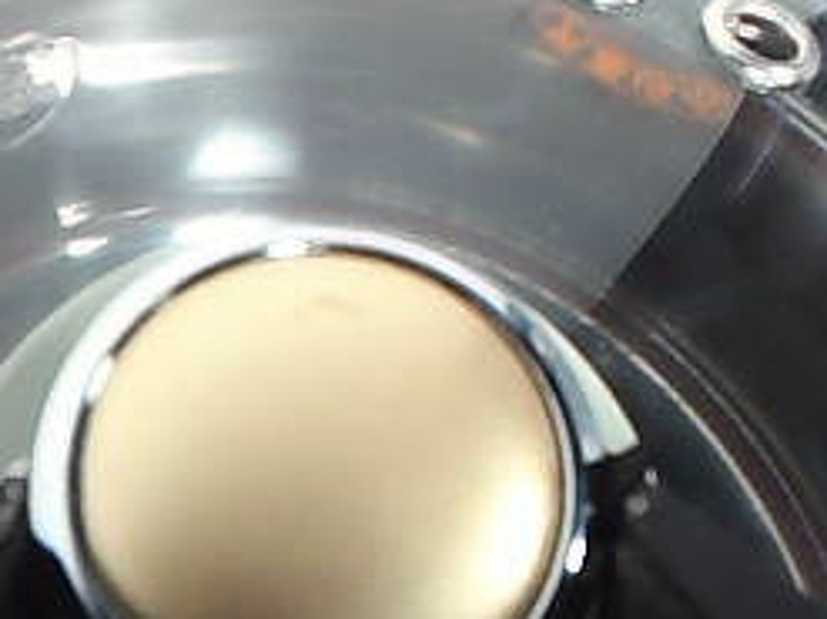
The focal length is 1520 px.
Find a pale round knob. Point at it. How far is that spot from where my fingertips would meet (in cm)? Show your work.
Where the fingertips would meet: at (318, 512), depth ≈ 13.3 cm
Pale round knob: at (319, 453), depth ≈ 11.0 cm
Ahead = object depth - fingertip depth = 11.0 - 13.3 = -2.3 cm
Right of the fingertips ≈ 0.0 cm
Down from the fingertips ≈ -0.9 cm
Total distance = √(ahead² + right² + down²) = √((-2.3)² + 0.0² + (-0.9)²) = 2.5 cm
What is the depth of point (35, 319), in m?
0.195
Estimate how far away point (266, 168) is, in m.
0.202
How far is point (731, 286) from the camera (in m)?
0.205
